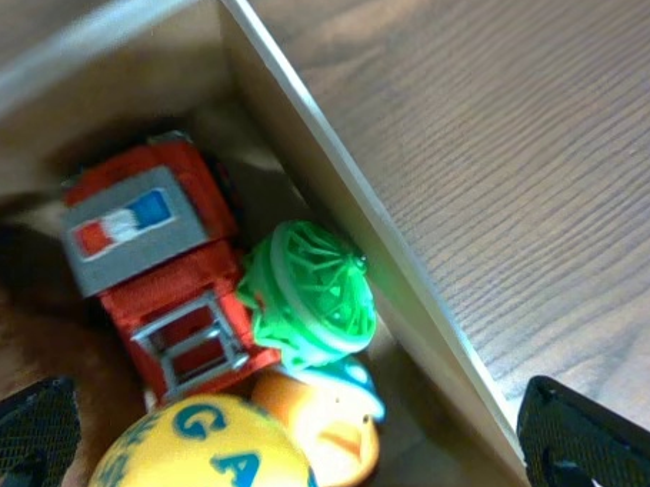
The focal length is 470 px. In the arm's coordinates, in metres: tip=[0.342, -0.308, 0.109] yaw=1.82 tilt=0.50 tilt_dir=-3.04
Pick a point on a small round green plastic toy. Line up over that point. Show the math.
Small round green plastic toy: at (303, 289)
Going straight down, the gripper lands at: (276, 351)
Offset right in the picture ≈ 0.007 m
Offset up in the picture ≈ 0.020 m
Picture right, in the arm's axes = (cos(yaw), sin(yaw)) = (cos(1.82), sin(1.82)) = (-0.247, 0.969)
Picture up, in the arm's axes = (-sin(yaw), cos(yaw)) = (-0.969, -0.247)
Move = offset right × picture right + offset up × picture up = 0.007 × (-0.247, 0.969) + 0.020 × (-0.969, -0.247) = (-0.021, 0.002) m
Goal = tip + move = (0.342, -0.308) + (-0.021, 0.002) = (0.321, -0.306) m
Distance to move = √((-0.021)² + 0.002²) = 0.021 m
Lined up already (within 0.02 m)? 0.021 ≥ 0.02, so no
